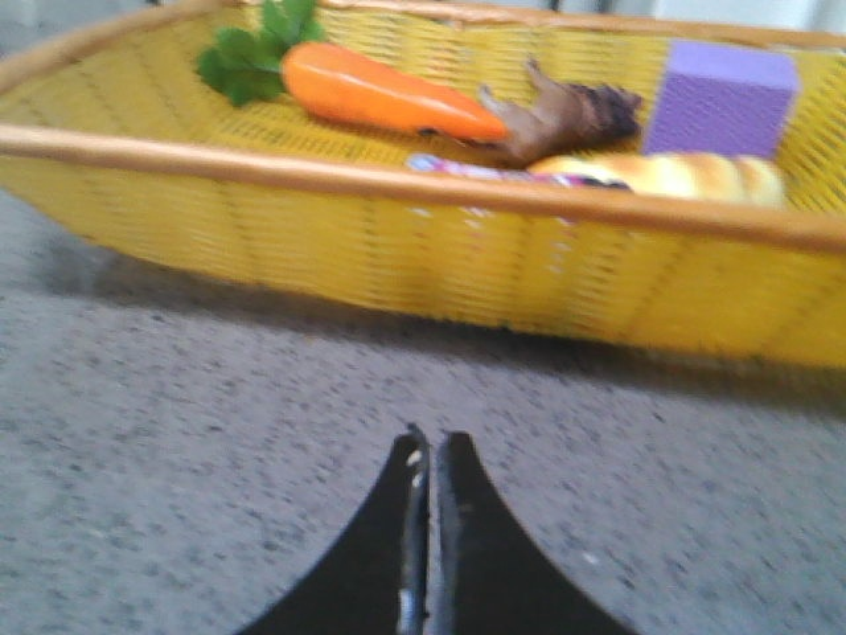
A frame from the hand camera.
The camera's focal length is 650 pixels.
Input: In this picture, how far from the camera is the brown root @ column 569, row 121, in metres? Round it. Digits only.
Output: 0.37
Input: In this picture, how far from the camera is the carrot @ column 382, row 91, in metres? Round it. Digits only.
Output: 0.36
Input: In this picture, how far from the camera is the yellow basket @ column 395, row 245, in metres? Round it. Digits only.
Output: 0.20
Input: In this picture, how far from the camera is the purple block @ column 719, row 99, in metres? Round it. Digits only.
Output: 0.32
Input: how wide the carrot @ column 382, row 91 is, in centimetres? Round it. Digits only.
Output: 3
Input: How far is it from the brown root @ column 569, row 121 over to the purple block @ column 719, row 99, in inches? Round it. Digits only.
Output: 3
